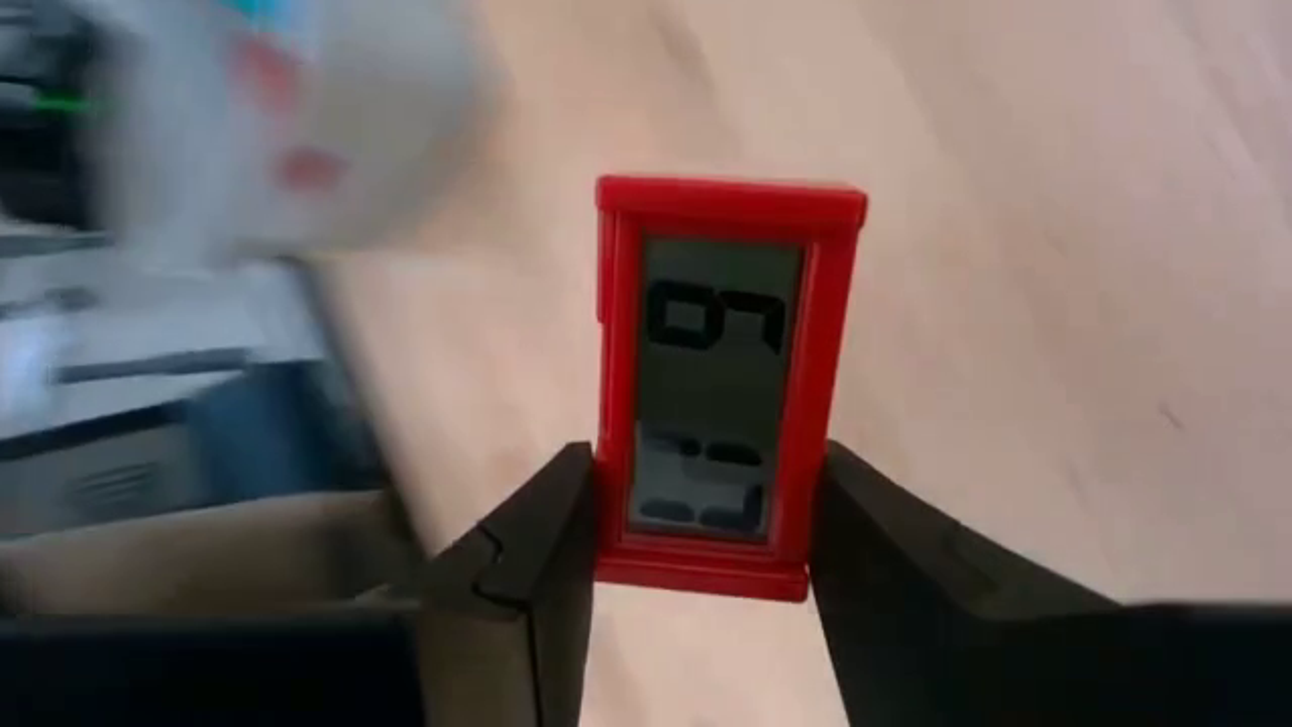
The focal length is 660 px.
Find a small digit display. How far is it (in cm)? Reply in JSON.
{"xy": [719, 285], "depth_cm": 8.2}
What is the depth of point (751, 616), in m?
0.212
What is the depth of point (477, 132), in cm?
24.5
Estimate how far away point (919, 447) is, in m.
0.174
